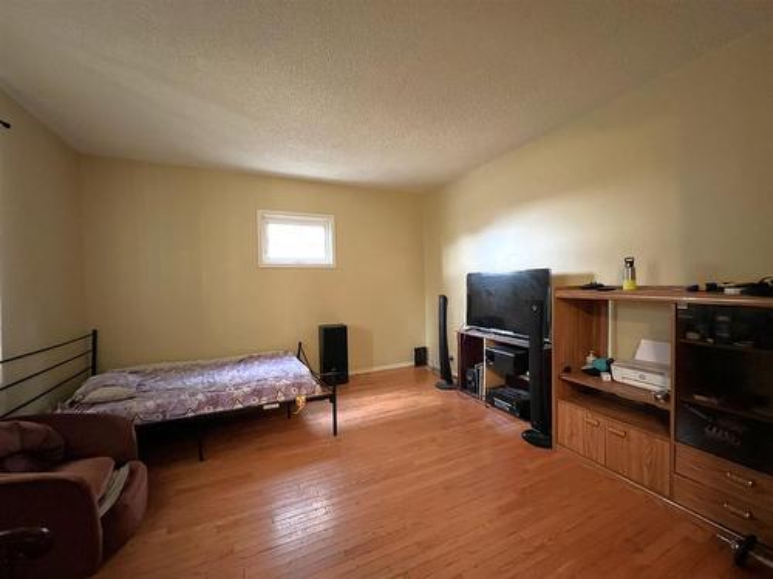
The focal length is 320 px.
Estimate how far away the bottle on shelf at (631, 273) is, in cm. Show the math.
Edges: (630, 256), (629, 290)
Real size ≈ 23.3 cm
Size in pixels = sqrt((630 - 629)^2 + (290 - 256)^2) = 34 px
Distance = focal length * real size / size in pixels = 320 * 23.3 / 34 = 219.3 cm
